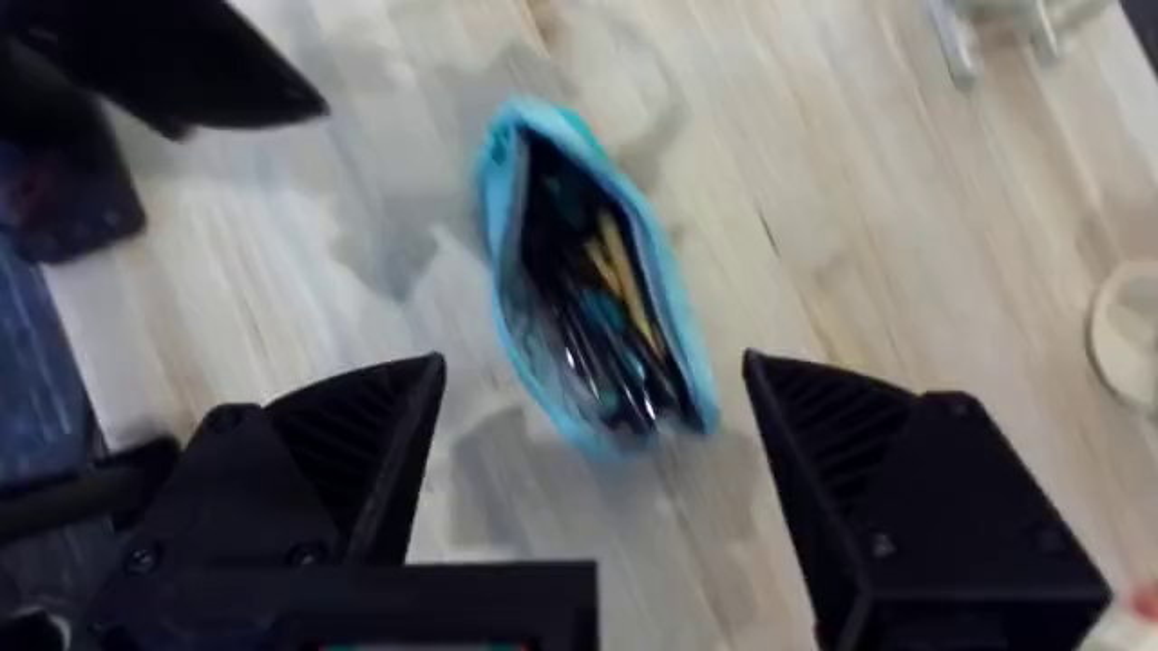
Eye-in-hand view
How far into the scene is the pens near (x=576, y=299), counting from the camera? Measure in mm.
402 mm
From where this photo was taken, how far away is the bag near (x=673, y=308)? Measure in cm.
36.7 cm
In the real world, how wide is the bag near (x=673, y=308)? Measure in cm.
10.2 cm
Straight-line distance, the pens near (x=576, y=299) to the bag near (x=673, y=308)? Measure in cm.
6.5 cm
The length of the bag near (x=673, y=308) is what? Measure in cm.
21.0 cm
